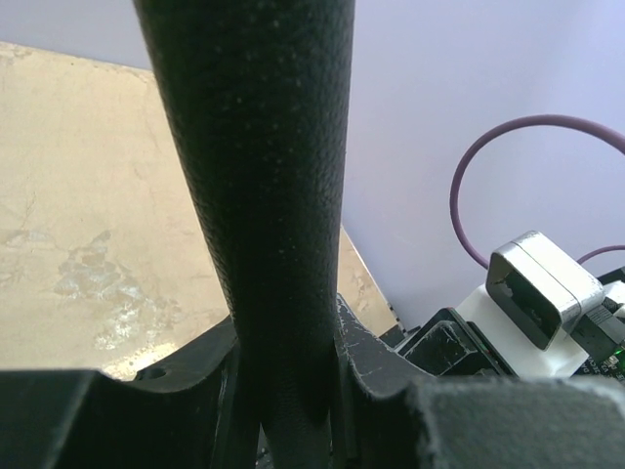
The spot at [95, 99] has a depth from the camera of 25.7 inches.
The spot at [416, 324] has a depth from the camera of 36.0 inches.
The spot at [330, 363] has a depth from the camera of 3.6 inches.
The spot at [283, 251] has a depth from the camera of 2.3 inches.
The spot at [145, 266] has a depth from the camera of 21.8 inches.
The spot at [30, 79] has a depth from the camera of 23.2 inches.
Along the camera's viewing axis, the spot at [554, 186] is 27.2 inches out.
